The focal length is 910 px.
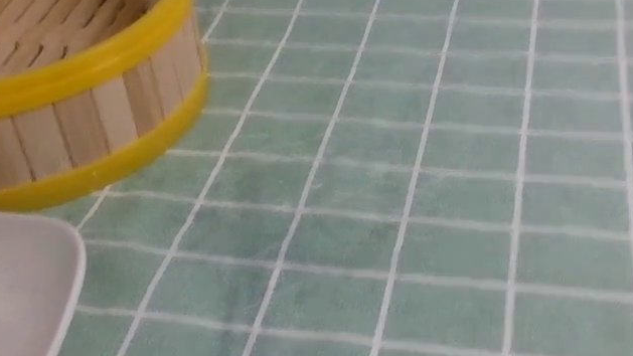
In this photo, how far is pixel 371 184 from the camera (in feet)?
1.413

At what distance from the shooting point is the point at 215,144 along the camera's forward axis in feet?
1.542

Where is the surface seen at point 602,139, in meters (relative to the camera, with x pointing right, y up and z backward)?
(0.139, 0.018, -0.449)

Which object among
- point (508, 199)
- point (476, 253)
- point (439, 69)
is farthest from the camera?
point (439, 69)

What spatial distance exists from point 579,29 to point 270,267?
266mm

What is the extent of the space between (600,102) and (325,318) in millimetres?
208

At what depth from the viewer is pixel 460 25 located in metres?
0.561

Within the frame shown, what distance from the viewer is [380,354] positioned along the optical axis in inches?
13.31

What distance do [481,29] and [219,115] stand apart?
0.559ft

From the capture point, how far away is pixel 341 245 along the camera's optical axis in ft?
1.294

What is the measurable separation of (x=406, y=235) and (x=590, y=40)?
206 mm

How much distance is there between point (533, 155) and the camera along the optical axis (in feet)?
1.448

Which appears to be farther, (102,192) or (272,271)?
(102,192)

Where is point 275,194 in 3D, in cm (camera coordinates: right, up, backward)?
(-1.9, -0.8, -42.8)

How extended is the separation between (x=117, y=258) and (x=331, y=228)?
0.095 m

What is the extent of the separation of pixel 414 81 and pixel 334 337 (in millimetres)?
202

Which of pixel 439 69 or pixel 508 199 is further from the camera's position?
pixel 439 69

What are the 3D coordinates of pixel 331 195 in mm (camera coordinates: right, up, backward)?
(7, -8, -425)

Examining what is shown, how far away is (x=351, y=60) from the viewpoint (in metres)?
0.533

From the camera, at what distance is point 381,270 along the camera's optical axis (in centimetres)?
37.8

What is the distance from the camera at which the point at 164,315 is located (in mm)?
365

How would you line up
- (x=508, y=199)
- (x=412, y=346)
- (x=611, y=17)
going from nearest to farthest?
(x=412, y=346) < (x=508, y=199) < (x=611, y=17)

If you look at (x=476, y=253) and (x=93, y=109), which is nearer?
(x=476, y=253)
